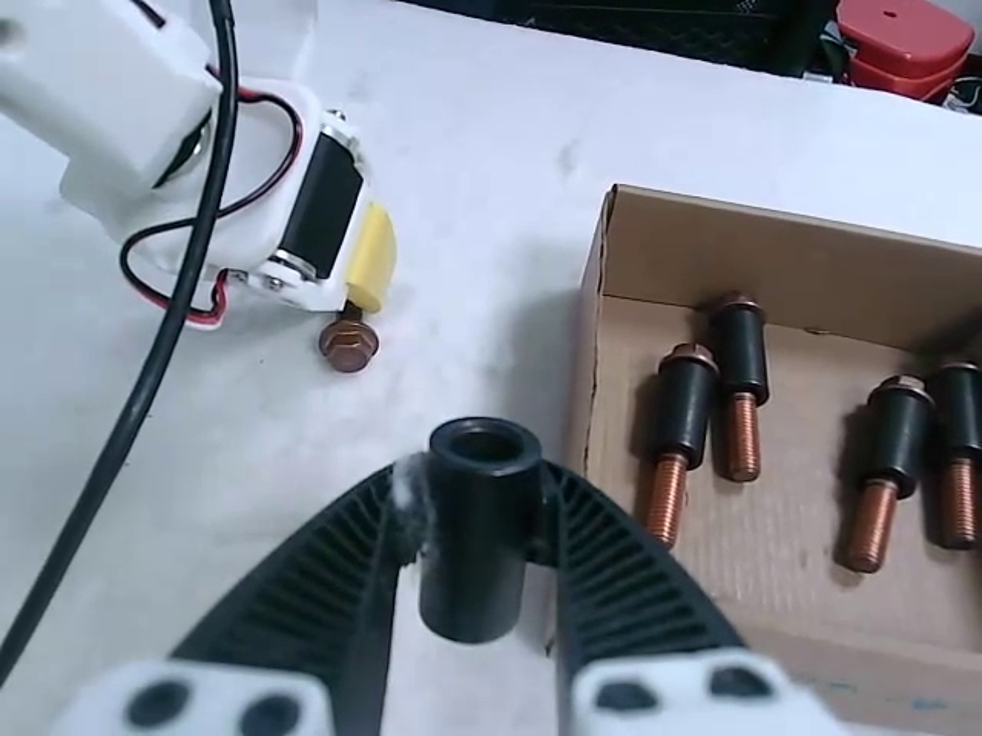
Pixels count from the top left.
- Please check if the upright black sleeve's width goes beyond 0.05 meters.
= no
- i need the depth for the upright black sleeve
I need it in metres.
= 0.115
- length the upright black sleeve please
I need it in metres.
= 0.041
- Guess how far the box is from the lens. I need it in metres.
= 0.245
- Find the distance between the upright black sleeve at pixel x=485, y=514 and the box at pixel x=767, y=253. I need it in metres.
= 0.174
